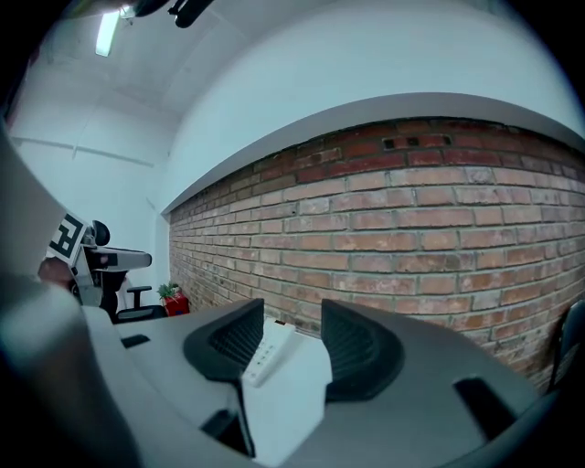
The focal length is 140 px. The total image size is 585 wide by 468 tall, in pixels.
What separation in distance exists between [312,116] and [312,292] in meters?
0.528

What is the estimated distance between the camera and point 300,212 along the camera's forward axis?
47.2cm

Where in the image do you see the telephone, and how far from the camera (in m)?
(263, 356), 0.280 m

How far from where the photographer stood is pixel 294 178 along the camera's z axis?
492 mm

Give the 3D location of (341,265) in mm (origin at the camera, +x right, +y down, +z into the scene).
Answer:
(145, 98, 386)

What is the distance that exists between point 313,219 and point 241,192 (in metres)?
0.417

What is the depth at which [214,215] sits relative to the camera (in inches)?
31.25

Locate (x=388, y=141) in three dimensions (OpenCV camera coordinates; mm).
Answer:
(293, -275, 322)

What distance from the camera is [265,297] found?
1.741 ft

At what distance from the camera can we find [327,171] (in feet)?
1.398

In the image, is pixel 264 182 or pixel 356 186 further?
pixel 264 182

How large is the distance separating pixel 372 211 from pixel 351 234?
3.44 inches

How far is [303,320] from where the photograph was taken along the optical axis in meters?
0.435

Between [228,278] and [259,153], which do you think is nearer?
[259,153]

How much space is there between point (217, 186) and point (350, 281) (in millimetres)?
898

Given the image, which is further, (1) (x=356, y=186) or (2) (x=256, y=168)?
(2) (x=256, y=168)

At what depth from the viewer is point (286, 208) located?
503 millimetres

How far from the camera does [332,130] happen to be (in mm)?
365
